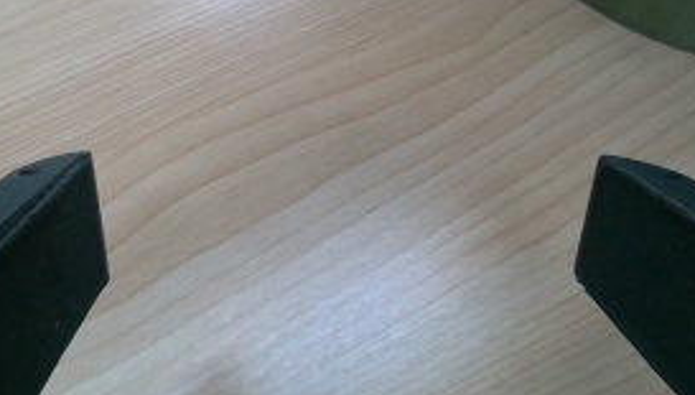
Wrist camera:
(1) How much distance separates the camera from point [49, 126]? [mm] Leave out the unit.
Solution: 167
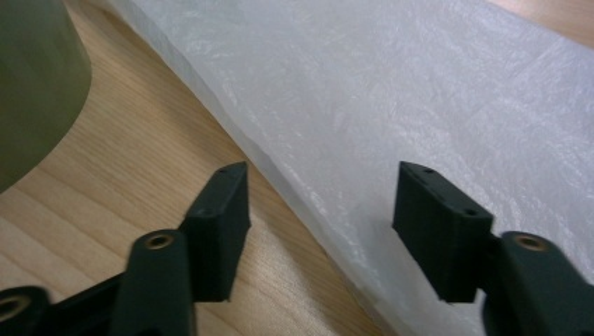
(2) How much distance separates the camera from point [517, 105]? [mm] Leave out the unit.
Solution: 162
